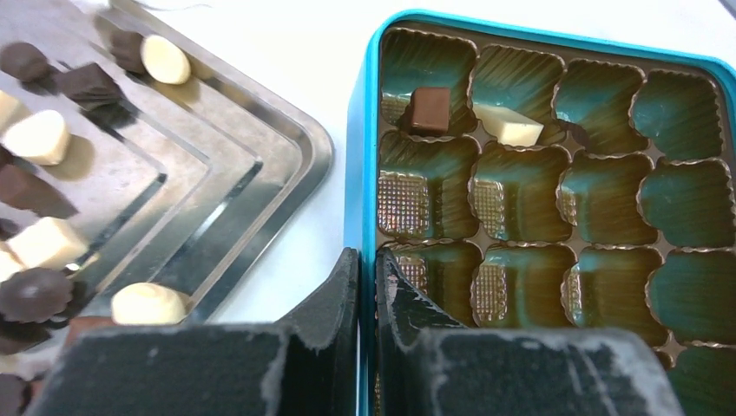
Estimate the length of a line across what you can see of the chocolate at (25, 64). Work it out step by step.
Real size ~ 2.6 cm
Edges: (25, 42), (25, 81)
Size in the image = 81 - 42 = 39 px
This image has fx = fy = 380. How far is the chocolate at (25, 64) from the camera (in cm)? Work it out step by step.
Depth = focal length * real size / size in the image = 380 * 2.6 / 39 = 25.3 cm
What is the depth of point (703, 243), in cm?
17.7
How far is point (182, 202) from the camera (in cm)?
24.1
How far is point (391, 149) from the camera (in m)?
0.180
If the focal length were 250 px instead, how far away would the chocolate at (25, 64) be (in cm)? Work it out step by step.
Depth = focal length * real size / size in the image = 250 * 2.6 / 39 = 16.7 cm
